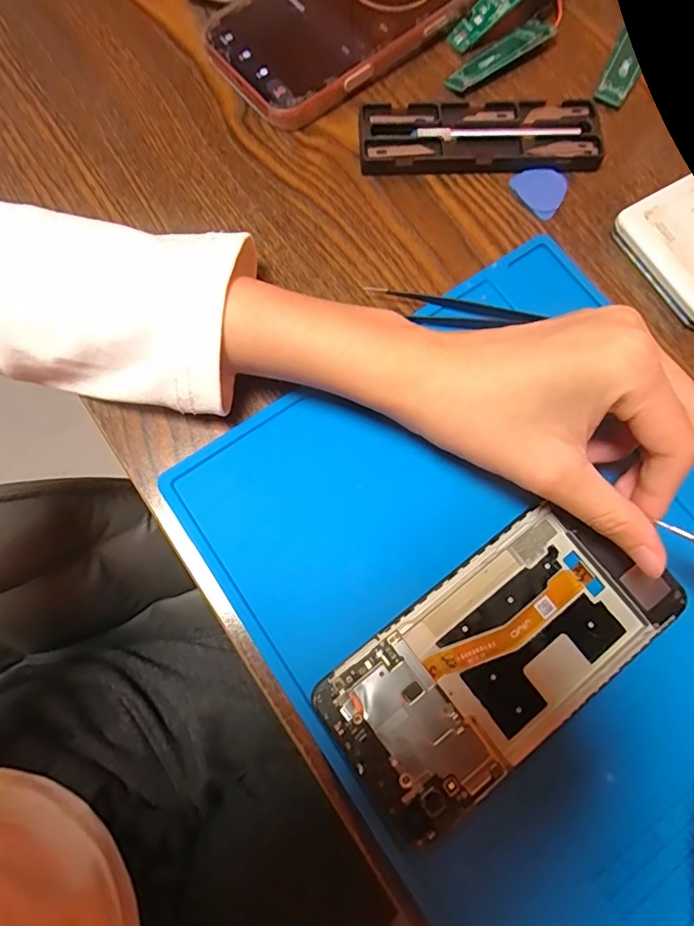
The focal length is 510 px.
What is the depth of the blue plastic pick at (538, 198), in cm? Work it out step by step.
Edge pixels: (509, 186), (568, 186)
Physical size across the view ≈ 3.1 cm
Size in pixels = 568 - 509 = 59 px
Depth = focal length · physical size / size in pixels = 510 · 3.1 / 59 = 26.8 cm
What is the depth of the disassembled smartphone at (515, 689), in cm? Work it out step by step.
Edge pixels: (396, 830), (672, 575)
Physical size across the view ≈ 15.3 cm
Size in pixels = √((672 - 396)² + (830 - 575)²) = 376 px
Depth = focal length · physical size / size in pixels = 510 · 15.3 / 376 = 20.8 cm
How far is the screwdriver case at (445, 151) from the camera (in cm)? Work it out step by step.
Edge pixels: (358, 139), (602, 135)
Physical size across the view ≈ 13.0 cm
Size in pixels = √((602 - 358)² + (139 - 135)²) = 244 px
Depth = focal length · physical size / size in pixels = 510 · 13.0 / 244 = 27.2 cm
